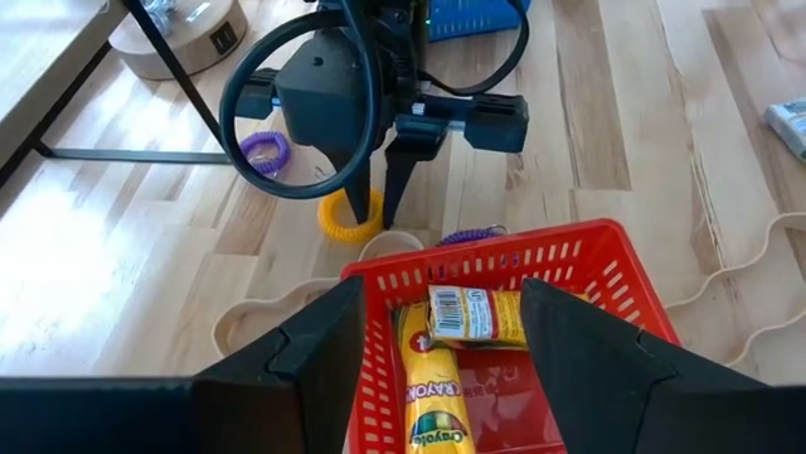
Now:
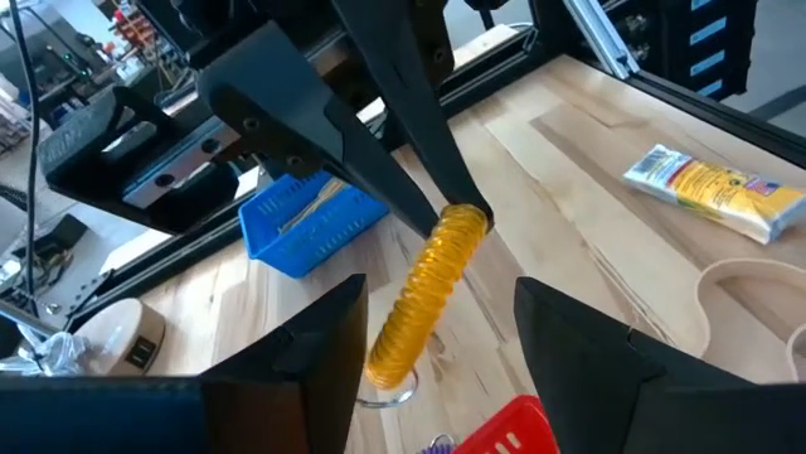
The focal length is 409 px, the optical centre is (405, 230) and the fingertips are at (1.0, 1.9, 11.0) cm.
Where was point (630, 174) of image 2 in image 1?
[777, 107]
